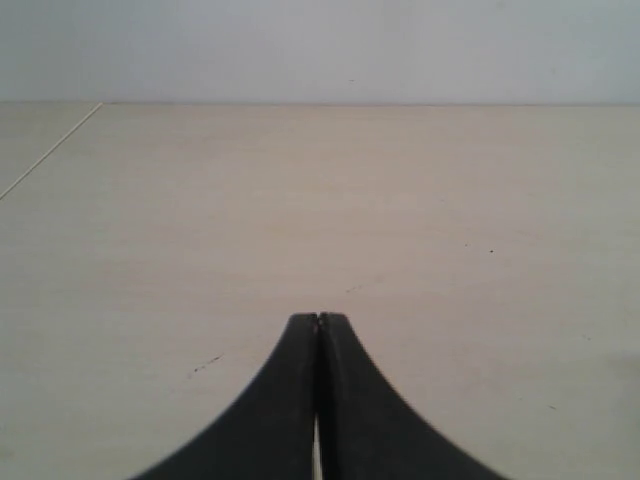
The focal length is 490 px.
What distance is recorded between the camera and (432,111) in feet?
2.156

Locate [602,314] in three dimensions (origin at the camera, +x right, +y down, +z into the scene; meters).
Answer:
(0.203, 0.069, 0.355)

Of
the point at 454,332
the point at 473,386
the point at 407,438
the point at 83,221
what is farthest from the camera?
the point at 83,221

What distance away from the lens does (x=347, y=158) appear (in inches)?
21.99

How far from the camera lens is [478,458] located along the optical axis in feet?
0.897

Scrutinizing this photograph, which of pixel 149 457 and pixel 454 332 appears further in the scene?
pixel 454 332

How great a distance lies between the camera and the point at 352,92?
676 millimetres

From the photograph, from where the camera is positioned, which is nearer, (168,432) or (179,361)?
(168,432)

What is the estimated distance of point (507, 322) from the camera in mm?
352

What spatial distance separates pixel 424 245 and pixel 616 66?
1.350 feet

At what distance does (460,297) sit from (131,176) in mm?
369

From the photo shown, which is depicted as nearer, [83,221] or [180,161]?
[83,221]

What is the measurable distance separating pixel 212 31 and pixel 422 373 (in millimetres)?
507

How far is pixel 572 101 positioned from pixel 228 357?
0.573 m

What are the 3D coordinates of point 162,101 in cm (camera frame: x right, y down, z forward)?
(-22.2, -16.6, 70.6)

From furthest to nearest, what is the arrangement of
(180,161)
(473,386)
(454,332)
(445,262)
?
1. (180,161)
2. (445,262)
3. (454,332)
4. (473,386)

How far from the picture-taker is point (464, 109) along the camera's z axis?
0.657 metres

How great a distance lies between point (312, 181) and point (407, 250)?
14.5 centimetres

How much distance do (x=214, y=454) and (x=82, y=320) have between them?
348mm

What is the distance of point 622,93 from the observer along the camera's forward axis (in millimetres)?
649

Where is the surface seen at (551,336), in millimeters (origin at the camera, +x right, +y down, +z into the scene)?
(160, 82, 341)

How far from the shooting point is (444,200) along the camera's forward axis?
0.482m

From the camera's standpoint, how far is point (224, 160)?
56.3cm
